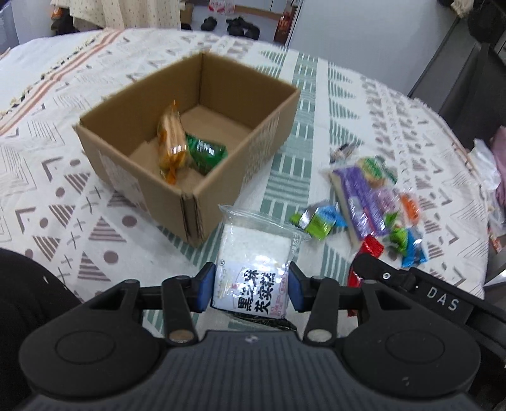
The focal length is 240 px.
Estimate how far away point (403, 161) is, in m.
0.376
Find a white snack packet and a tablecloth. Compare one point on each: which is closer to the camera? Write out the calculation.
White snack packet: at (253, 269), depth ≈ 13.1 cm
Tablecloth: at (63, 196), depth ≈ 23.1 cm
Compare the depths: 13.1 < 23.1
Closer: white snack packet
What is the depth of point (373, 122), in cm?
41.6
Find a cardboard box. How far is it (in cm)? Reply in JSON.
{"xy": [142, 177], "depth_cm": 15.5}
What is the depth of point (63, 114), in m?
0.297
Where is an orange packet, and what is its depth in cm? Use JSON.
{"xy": [171, 142], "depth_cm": 24.0}
